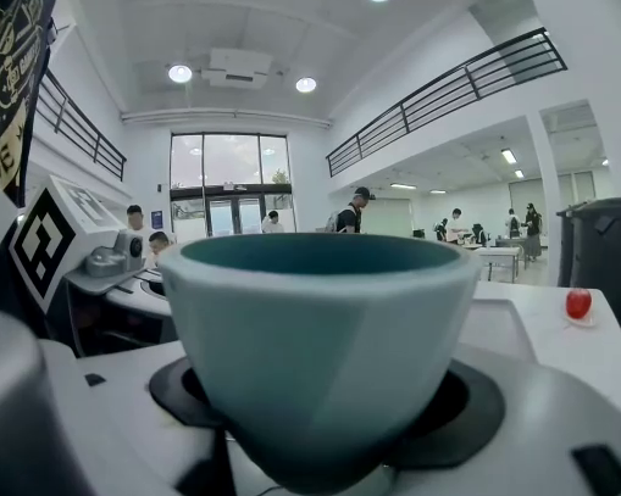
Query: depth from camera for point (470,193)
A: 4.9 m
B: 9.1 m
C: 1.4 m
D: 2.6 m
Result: A
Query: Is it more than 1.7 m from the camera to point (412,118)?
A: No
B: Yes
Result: B
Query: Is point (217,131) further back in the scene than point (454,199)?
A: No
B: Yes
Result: A
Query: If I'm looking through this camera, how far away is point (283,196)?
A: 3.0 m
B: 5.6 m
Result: B
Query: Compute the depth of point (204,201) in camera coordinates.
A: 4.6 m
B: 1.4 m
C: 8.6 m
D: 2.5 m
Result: A
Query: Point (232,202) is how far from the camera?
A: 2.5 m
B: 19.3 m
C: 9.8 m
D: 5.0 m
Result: D
